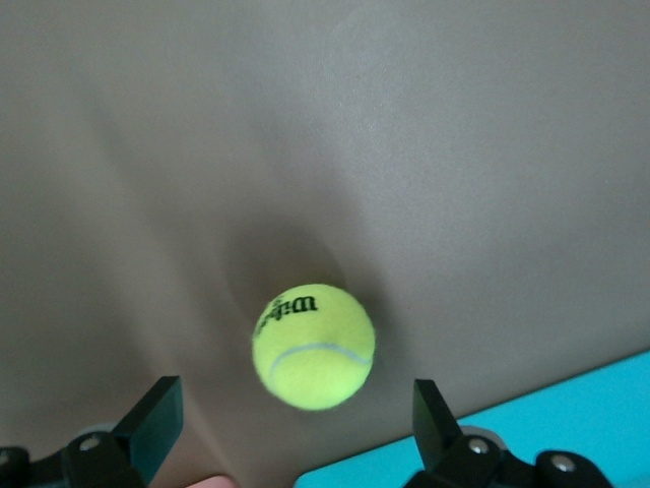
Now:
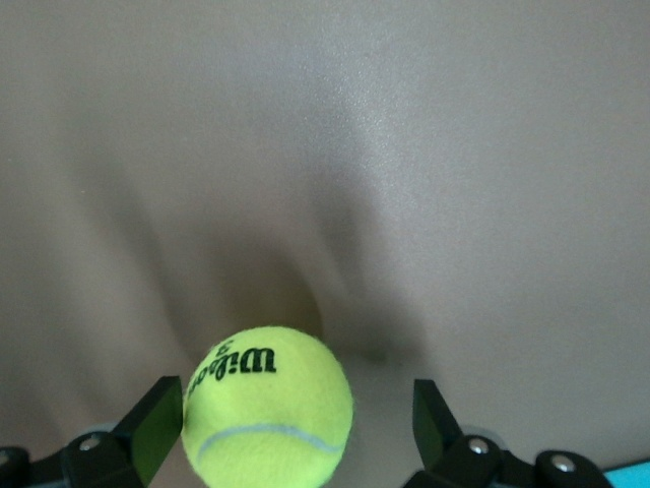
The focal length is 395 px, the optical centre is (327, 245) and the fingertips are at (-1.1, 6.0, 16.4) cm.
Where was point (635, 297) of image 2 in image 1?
[583, 237]
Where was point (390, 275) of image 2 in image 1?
[393, 239]
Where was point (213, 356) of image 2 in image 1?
[271, 307]
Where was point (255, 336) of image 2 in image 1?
[298, 290]
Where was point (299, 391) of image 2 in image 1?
[335, 321]
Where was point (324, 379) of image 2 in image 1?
[351, 314]
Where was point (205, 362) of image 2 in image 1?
[265, 312]
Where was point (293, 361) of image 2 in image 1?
[328, 303]
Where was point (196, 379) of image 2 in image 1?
[261, 324]
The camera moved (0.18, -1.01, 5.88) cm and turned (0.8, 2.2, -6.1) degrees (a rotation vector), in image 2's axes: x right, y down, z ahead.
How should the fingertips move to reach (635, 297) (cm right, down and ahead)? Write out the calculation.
Match in image 1: (583, 237)
Lens distortion: small
Corrected for the turn = (583, 237) rotated by (-0.8, -2.2, 6.1) degrees = (561, 268)
Parallax in x = 561 − 635 = -74 px
Pixels from centre = 561 − 327 = 234 px
Depth = (focal length × move right − pixels from centre × move ahead) / parallax = (395 × 0.18 − 234 × 5.88) / (-74) = (71.1 − 1375.92) / (-74) = -1304.82 / (-74) = 17.6 cm
Right of the camera ≈ 13.9 cm
Down from the camera ≈ 2.4 cm
From the fingertips = (right, down, depth) − fingertips = (13.9, 2.4, 17.6) − (-1.1, 6.0, 16.4) = (15.0, -3.6, 1.2) cm
Between the fingers? no
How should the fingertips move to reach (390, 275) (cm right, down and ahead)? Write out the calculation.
Match in image 1: (393, 239)
Lens distortion: small
Corrected for the turn = (393, 239) rotated by (-0.8, -2.2, 6.1) degrees = (377, 251)
Parallax in y = 251 − 275 = -24 px
Pixels from centre = 251 − 245 = 6 px
Depth = (focal length × move down − pixels from centre × move ahead) / parallax = (395 × (-1.01) − 6 × 5.88) / (-24) = (-398.95 − 35.28) / (-24) = -434.23 / (-24) = 18.1 cm
Right of the camera = (x − centre x) × depth / focal length = (390 − 327) × 18.1 / 395 = 2.9 cm
Down from the camera = (y − centre y) × depth / focal length = (275 − 245) × 18.1 / 395 = 1.4 cm
From the fingertips = (right, down, depth) − fingertips = (2.9, 1.4, 18.1) − (-1.1, 6.0, 16.4) = (4.0, -4.6, 1.7) cm
Between the fingers? no
